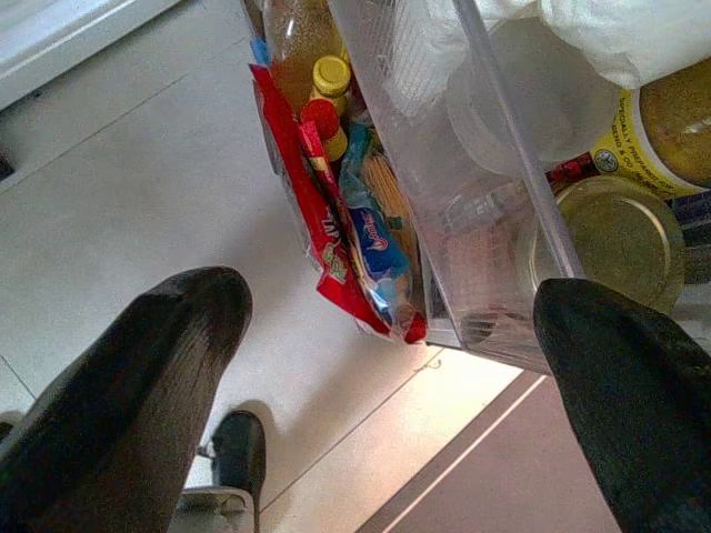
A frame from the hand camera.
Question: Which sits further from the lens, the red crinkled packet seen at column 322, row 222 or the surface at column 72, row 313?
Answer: surface at column 72, row 313

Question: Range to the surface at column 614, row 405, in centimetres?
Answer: 7.2

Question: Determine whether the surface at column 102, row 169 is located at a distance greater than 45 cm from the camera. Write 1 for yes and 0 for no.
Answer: 1

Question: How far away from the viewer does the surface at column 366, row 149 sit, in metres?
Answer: 0.427

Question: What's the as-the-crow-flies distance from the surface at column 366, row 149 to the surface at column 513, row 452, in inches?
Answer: 20.7

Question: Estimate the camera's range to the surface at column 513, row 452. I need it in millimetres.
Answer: 684

